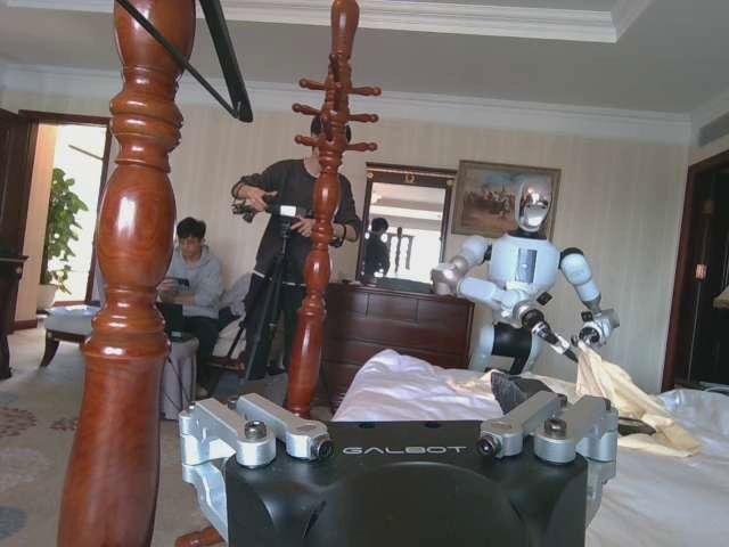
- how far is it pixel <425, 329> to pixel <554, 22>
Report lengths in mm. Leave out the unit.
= 2111
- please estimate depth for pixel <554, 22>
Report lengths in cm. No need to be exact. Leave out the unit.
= 266
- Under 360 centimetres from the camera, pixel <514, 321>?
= yes
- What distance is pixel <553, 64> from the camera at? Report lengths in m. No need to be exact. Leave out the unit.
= 2.99
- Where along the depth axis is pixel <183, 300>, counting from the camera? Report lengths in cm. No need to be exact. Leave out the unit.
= 314
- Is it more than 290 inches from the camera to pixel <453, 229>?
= no
